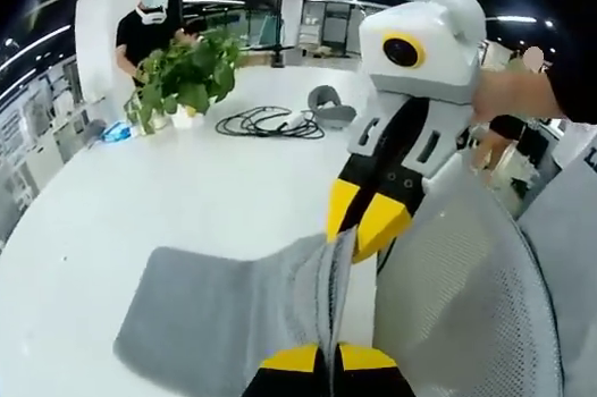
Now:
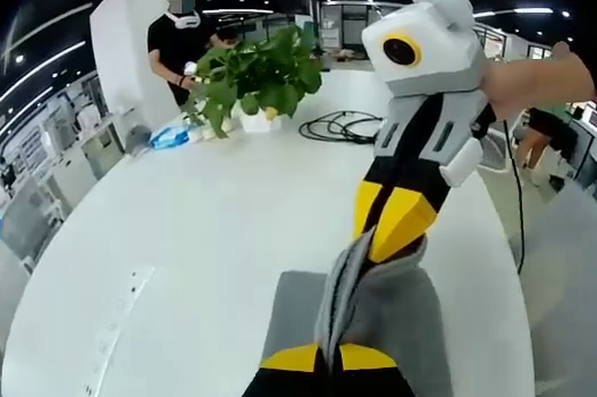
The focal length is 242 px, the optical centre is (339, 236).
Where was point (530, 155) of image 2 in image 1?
[490, 157]
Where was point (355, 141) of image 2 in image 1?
[257, 135]
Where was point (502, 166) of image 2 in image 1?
hidden
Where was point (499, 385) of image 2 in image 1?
hidden
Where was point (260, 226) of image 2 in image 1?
[151, 209]
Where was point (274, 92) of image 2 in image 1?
[191, 93]
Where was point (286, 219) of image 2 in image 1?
[170, 204]
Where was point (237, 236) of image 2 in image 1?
[135, 217]
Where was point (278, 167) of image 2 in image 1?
[183, 160]
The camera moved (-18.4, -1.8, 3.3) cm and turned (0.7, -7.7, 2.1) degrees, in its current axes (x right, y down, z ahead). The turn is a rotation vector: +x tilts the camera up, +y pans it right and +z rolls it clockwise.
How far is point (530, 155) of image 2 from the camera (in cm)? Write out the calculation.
Same point in image 1: (490, 157)
Lens distortion: too large to triangulate
Estimated depth ≈ 195.0 cm
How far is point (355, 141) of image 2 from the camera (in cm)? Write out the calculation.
Same point in image 1: (257, 135)
Lens distortion: too large to triangulate
Estimated depth ≈ 56.0 cm
